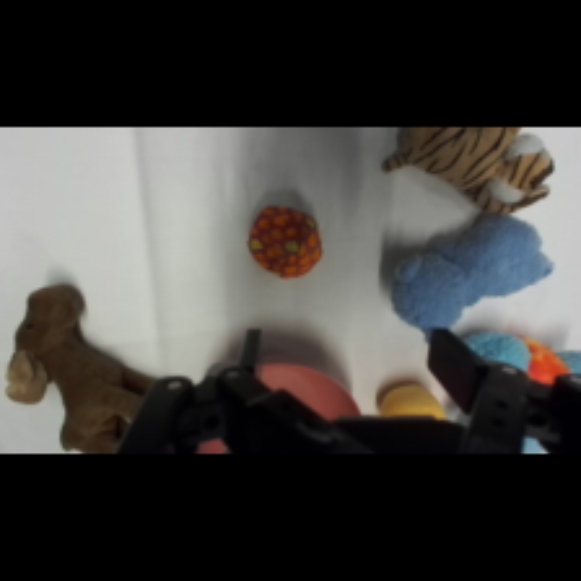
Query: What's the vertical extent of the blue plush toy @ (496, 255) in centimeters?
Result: 7 cm
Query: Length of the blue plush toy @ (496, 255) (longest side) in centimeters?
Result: 15 cm
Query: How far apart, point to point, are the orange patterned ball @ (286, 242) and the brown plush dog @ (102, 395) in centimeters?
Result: 24 cm
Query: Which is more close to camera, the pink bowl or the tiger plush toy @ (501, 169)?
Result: the tiger plush toy
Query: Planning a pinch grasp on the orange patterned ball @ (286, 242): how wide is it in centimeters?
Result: 7 cm
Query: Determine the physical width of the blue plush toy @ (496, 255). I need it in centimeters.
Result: 6 cm
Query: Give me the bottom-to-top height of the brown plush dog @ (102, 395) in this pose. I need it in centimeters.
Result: 6 cm
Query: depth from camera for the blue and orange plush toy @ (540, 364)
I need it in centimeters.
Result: 31 cm
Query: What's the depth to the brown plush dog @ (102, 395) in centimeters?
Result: 31 cm
